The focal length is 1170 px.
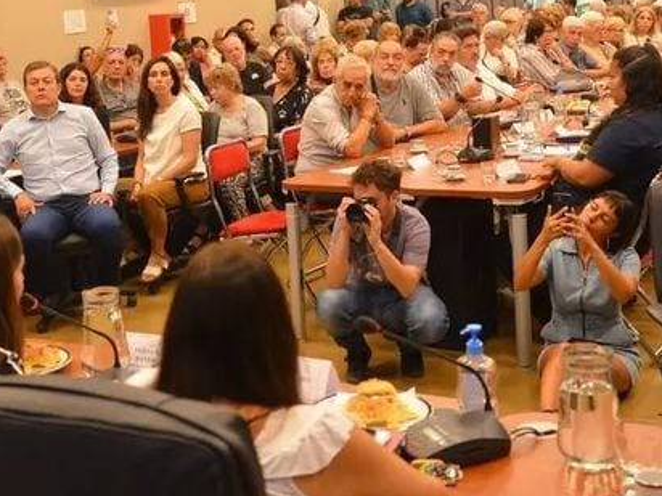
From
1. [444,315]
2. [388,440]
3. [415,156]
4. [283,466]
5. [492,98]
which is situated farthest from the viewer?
[492,98]

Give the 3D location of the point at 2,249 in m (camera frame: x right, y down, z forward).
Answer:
(-0.70, 0.01, 2.47)

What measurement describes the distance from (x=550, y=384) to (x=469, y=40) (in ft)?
17.1

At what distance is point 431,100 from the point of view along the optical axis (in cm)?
685

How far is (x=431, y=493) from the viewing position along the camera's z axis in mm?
2071

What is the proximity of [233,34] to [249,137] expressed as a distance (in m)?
3.29

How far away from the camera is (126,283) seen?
6.67 meters

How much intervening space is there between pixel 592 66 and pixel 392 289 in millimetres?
5208

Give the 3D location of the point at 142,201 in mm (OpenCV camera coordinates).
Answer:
(-1074, -263, 6613)

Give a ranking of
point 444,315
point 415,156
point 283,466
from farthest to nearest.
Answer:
1. point 415,156
2. point 444,315
3. point 283,466

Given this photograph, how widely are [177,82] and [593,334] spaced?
11.8ft

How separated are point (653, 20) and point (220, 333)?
9.01 meters

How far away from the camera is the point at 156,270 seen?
6.61m

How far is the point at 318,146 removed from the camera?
6.00 m

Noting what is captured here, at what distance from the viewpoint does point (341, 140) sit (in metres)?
5.96

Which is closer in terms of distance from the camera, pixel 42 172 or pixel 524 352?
pixel 524 352

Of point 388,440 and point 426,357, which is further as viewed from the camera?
point 426,357

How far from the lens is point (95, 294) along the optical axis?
2923mm

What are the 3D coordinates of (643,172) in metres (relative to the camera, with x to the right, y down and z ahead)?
(1.23, -0.31, 4.76)

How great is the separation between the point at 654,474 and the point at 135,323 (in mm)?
4148

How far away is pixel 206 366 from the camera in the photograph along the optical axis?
1.89 meters

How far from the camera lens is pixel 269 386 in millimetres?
1891
